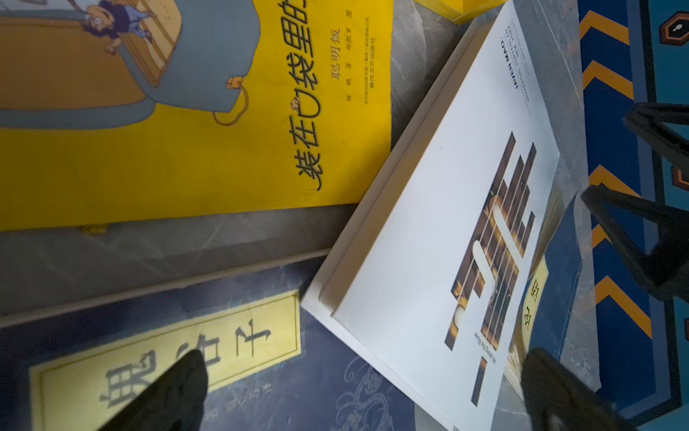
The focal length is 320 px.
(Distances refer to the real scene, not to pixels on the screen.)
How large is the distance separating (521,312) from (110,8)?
0.334m

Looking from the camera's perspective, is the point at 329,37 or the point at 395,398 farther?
the point at 395,398

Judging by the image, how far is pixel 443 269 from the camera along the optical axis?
189 millimetres

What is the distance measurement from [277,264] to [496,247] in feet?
0.548

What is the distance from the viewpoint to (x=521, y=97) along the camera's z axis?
257 millimetres

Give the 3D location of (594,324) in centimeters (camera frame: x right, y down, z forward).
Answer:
(35.5, 14.3, 44.4)

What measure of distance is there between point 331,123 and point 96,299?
11.9cm

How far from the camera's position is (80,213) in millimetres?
115

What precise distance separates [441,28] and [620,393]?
0.563m

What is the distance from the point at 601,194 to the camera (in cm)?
25.4

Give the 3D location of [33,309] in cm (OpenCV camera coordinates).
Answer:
(-10.3, 2.8, 11.8)

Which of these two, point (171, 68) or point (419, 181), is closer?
point (171, 68)

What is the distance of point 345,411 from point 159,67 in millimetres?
177

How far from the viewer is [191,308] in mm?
133

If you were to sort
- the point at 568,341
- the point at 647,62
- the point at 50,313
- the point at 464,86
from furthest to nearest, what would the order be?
the point at 647,62
the point at 568,341
the point at 464,86
the point at 50,313

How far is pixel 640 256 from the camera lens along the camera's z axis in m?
0.232

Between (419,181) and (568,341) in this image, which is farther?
(568,341)

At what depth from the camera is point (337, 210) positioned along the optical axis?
7.46 inches

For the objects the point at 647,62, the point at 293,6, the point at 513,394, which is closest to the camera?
the point at 293,6

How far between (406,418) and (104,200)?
199 millimetres

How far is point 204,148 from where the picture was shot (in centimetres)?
13.5

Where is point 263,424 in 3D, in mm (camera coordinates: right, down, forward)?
(-36, 87, 156)

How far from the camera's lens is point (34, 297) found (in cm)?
11.9
